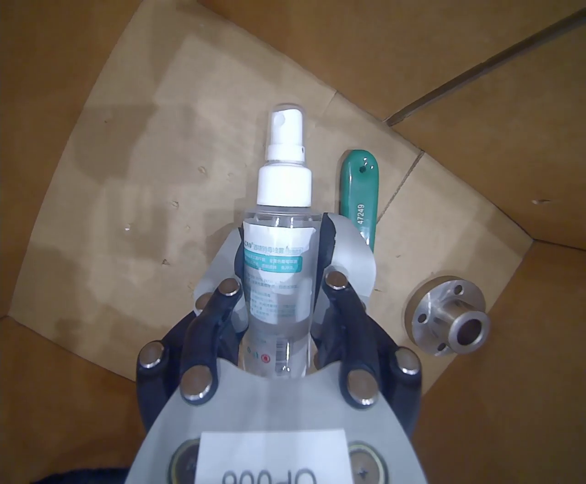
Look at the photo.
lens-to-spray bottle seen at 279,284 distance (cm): 11.3
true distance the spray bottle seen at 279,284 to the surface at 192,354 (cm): 5.4
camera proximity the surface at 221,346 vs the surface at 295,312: surface at 221,346
